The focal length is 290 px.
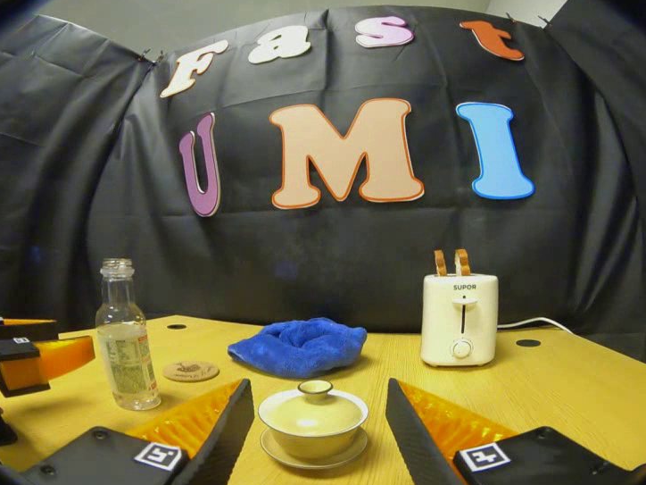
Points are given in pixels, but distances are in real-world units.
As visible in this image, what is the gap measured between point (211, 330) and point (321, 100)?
0.785m

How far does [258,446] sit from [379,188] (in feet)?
2.135

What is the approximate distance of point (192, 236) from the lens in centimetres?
79.0

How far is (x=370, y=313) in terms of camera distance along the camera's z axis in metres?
0.718

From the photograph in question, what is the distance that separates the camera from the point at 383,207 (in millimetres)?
701

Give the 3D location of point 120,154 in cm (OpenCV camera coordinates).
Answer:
(-79.3, -41.0, 87.8)

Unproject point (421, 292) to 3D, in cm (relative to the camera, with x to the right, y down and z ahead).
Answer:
(24.7, 14.0, 68.0)

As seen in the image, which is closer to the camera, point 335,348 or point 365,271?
point 335,348

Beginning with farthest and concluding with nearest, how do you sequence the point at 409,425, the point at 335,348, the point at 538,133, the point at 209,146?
the point at 209,146 > the point at 538,133 > the point at 335,348 > the point at 409,425

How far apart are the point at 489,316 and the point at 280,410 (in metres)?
0.379

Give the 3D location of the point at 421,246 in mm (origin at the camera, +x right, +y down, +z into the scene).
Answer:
(241, 10, 676)

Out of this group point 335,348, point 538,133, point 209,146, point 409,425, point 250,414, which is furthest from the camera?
point 209,146

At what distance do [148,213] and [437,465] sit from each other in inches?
39.47

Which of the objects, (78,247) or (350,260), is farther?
(78,247)

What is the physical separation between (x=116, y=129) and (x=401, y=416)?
134.2 centimetres

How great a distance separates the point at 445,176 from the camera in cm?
66.2

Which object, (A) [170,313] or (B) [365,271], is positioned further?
(A) [170,313]

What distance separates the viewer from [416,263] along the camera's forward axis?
679mm

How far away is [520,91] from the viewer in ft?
1.969

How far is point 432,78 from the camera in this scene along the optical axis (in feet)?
2.238

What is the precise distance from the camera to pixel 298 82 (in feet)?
2.496

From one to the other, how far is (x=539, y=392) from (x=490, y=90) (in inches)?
33.53

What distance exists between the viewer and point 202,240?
78.4cm
